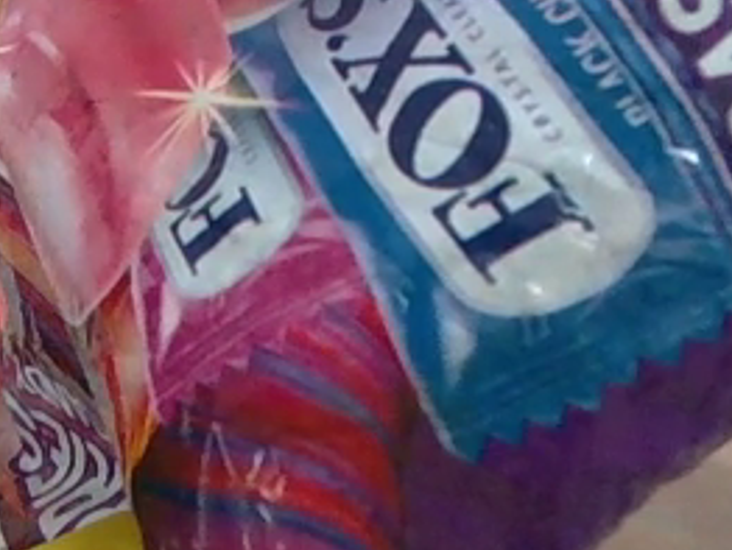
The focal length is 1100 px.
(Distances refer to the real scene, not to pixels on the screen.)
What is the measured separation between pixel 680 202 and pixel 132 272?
33 millimetres

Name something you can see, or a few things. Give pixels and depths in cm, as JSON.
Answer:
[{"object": "purple pouch", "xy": [467, 127], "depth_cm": 6.6}]

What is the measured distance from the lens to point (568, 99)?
0.066 metres

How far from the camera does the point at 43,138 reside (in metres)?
0.083

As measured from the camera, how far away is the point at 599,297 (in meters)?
0.066

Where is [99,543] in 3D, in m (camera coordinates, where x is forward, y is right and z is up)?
(0.083, -0.020, -0.020)

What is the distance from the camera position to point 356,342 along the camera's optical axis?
6.3 centimetres

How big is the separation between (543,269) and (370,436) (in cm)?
1.4

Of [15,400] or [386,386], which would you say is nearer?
[386,386]

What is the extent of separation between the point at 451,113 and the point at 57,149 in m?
0.032

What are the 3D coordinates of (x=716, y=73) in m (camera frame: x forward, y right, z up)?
(0.066, 0.020, 0.012)

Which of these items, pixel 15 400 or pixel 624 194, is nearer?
pixel 624 194

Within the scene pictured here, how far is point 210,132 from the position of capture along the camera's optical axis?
2.78 inches

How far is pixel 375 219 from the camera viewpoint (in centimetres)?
6.5

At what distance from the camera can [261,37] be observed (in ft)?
0.233

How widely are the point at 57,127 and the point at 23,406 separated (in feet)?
0.148

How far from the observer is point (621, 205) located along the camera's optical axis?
0.216ft
